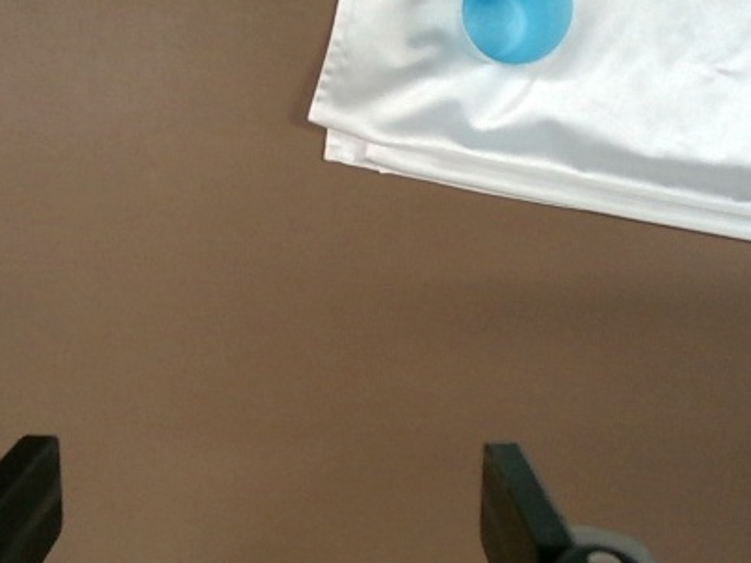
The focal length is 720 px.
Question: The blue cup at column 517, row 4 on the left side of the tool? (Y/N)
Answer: N

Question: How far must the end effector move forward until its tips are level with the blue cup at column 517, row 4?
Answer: 34.2 cm

